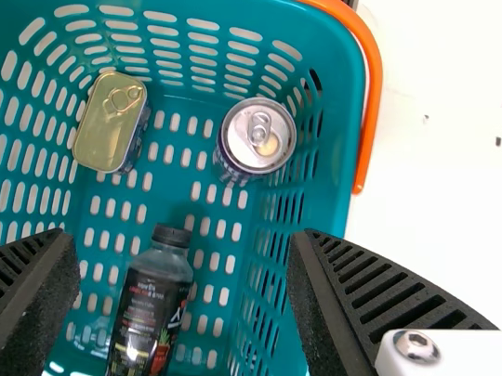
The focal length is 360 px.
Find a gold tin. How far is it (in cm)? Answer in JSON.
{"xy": [115, 118], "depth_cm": 36.6}
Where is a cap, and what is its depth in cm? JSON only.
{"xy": [168, 235], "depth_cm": 35.7}
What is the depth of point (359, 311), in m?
0.08
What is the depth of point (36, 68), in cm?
29.3
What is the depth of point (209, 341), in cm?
41.1
